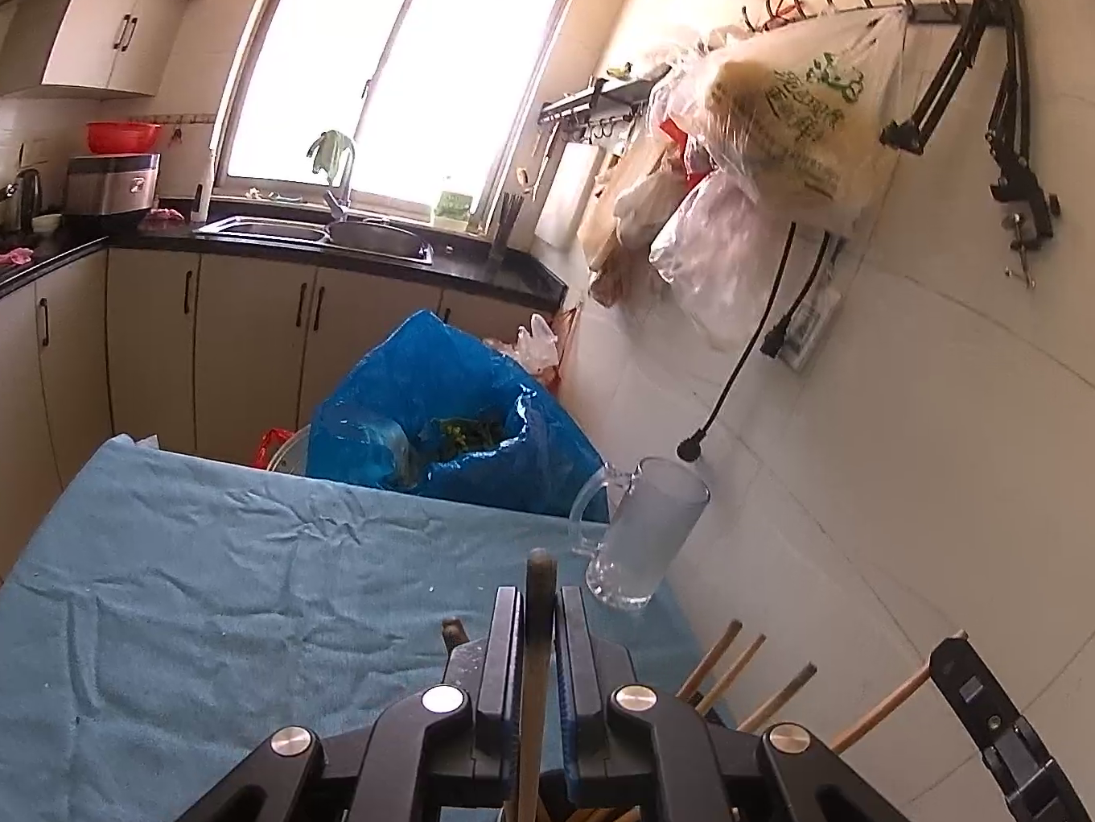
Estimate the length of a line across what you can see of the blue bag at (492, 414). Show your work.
Actual size ≈ 39.7 cm
Endpoints: (337, 388), (582, 430)
Size in pixels = √((582 − 337)² + (430 − 388)²) = 249 px
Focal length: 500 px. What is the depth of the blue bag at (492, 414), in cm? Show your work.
Depth = focal length × actual size / size in pixels = 500 × 39.7 / 249 = 79.7 cm
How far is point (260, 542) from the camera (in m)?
0.42
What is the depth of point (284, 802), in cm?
5.2
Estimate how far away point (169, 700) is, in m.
0.25
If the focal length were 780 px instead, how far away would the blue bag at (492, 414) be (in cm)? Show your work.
Depth = focal length × actual size / size in pixels = 780 × 39.7 / 249 = 124.4 cm
